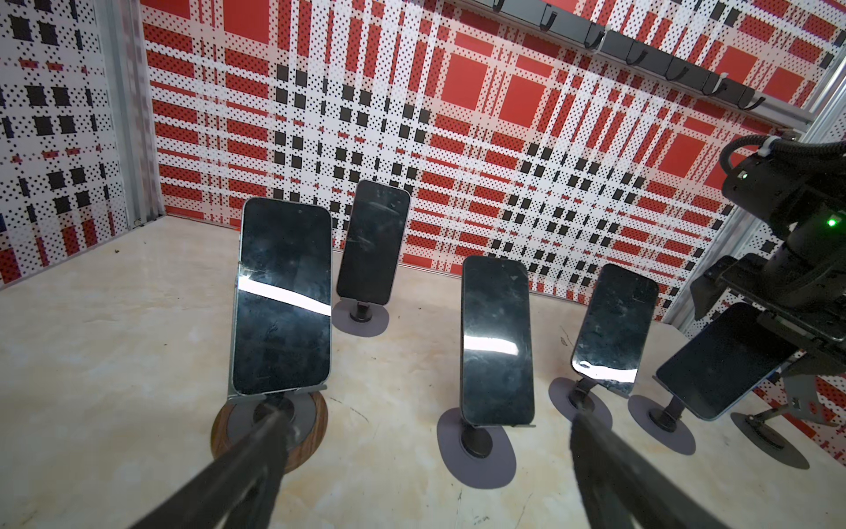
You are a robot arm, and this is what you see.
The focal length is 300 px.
If you stood in front of the camera looking at it, would the phone stand near (571, 395) be on your left?
yes
Pushed sideways the short way to the frame's border, which border does the dark phone near (732, 355) hit, right or left?
right
Which side of the frame, left or right, would you cut away to lose the black phone near (380, 203) while keeping the dark phone near (732, 355)?
left
To back away from the phone stand near (571, 395), should the gripper move toward the left or right side of the image?
left
